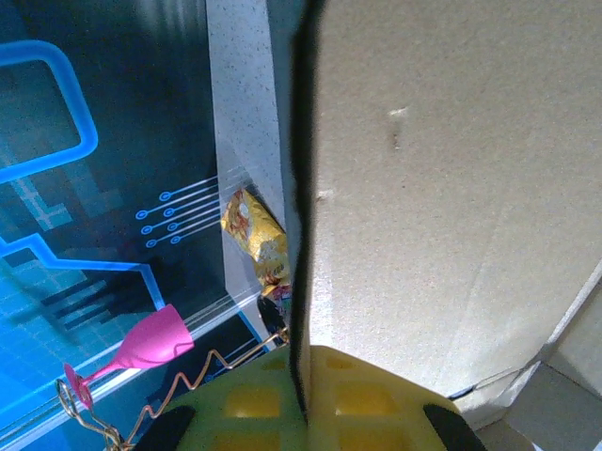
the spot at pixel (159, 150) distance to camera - 47.0 cm.
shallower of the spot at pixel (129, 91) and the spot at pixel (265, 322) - The spot at pixel (129, 91).
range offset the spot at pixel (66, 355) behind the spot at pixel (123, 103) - 26.2 cm.
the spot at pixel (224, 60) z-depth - 39.4 cm.
